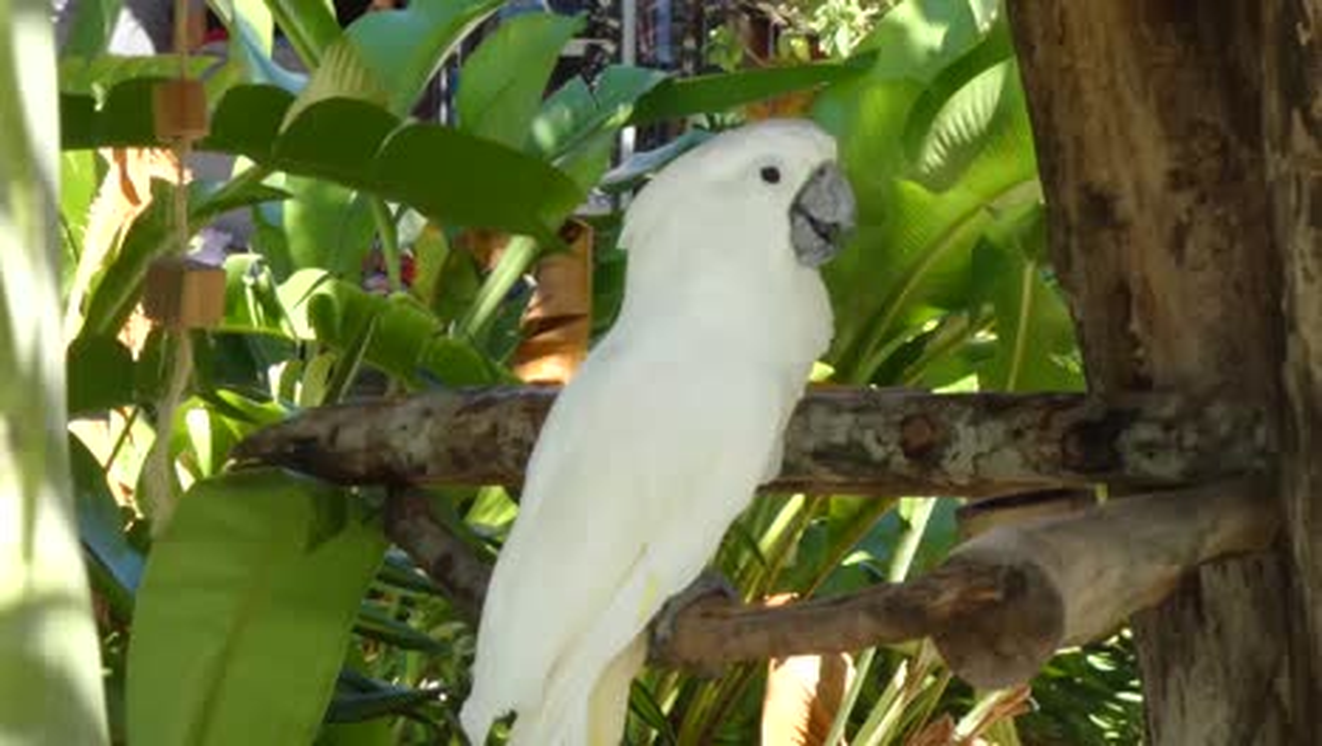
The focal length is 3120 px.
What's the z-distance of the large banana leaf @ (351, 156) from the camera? 206.5 cm
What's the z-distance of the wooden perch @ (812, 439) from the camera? 196.2 cm
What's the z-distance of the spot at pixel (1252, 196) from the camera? 193.8 cm
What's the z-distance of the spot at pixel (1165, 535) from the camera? 175.7 cm
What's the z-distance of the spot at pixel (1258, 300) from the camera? 193.8 cm
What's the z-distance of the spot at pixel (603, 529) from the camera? 165.8 cm
